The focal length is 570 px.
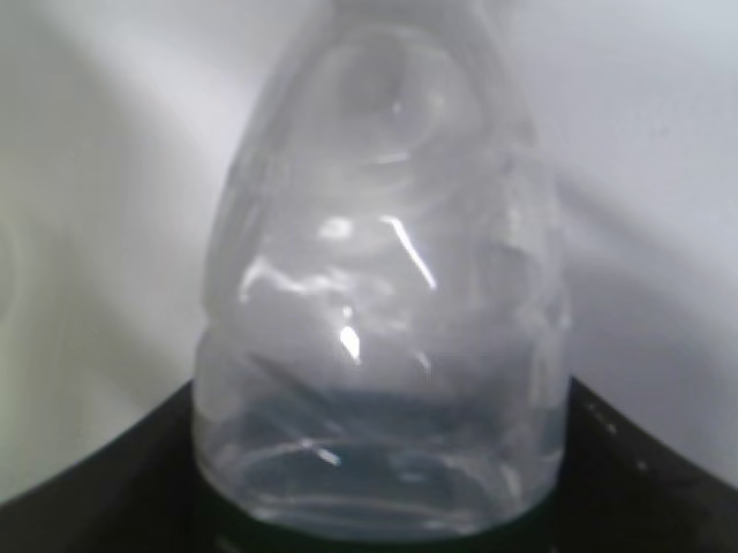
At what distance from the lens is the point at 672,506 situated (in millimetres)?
71

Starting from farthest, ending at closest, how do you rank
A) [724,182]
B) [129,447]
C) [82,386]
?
1. [82,386]
2. [724,182]
3. [129,447]

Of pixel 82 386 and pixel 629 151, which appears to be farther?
pixel 82 386

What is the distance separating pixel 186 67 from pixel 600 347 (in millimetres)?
112

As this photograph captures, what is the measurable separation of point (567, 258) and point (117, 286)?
10.6 centimetres

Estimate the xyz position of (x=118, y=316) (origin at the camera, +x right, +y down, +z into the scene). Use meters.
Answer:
(-0.061, 0.015, 0.140)

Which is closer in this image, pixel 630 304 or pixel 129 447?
pixel 129 447

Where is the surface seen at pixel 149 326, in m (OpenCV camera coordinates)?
(-0.054, 0.018, 0.139)

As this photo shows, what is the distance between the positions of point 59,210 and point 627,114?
0.431 feet

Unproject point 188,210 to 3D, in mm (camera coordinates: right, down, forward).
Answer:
(-43, -10, 134)

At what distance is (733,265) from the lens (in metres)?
0.119

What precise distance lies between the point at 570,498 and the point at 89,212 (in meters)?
0.121

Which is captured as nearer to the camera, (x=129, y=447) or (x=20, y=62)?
(x=129, y=447)

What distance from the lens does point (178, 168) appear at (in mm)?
133

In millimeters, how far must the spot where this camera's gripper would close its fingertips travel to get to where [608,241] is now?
60

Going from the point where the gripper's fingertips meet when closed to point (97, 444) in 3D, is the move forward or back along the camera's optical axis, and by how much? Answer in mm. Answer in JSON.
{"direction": "forward", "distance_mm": 24}

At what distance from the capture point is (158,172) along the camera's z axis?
13.4 centimetres

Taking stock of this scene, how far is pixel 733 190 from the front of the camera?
11.7 cm

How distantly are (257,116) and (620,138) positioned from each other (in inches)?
3.13

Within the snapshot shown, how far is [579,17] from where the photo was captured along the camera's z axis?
118 millimetres

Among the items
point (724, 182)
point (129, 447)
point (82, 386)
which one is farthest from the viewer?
point (82, 386)

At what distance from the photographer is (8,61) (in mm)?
136

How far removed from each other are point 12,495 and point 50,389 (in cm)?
3.1

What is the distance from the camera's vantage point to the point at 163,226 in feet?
0.444

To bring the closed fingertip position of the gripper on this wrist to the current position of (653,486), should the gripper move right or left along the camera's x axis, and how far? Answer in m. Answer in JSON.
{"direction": "right", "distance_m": 0.035}

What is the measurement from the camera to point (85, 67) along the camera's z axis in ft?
0.438

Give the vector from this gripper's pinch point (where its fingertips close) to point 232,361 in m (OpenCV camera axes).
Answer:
(-0.034, -0.007, 0.010)
